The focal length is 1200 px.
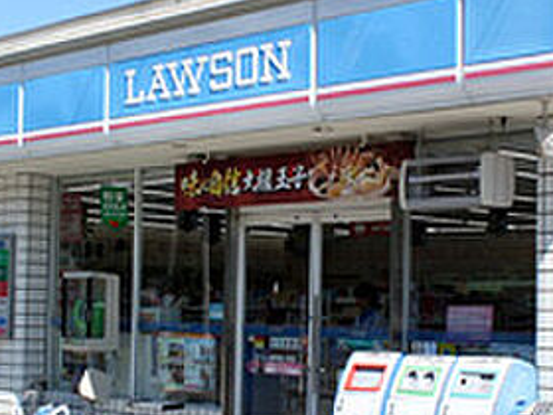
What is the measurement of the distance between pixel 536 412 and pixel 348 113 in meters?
2.89

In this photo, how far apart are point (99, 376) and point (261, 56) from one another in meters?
4.67

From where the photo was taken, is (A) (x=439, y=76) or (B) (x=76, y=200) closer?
(A) (x=439, y=76)

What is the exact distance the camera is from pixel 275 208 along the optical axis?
40.5 feet

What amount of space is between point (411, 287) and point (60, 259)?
5.45m

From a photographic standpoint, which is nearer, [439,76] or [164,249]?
[439,76]

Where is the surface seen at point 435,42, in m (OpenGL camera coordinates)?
(1.25, 1.30, -9.53)

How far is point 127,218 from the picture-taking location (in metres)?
14.1

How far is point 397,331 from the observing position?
11063 mm

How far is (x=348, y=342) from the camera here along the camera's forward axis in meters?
11.7

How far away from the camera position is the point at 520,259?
403 inches

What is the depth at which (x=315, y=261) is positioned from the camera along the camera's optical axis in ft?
39.5

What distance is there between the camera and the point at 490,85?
30.1 ft

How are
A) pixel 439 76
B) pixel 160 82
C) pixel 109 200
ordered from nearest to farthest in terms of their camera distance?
pixel 439 76 → pixel 160 82 → pixel 109 200

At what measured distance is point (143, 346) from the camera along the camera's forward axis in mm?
13778

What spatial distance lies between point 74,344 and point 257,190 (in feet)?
10.9

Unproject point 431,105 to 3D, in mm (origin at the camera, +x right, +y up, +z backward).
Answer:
(1232, 808, -9589)

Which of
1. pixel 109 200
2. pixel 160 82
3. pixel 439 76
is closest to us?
pixel 439 76

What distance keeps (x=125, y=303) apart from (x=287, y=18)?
15.5 feet

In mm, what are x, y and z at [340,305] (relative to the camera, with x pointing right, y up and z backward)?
(632, -963, -11794)

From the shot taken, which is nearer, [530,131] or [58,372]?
[530,131]

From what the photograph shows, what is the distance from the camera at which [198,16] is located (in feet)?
37.4

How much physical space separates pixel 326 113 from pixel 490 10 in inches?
69.3
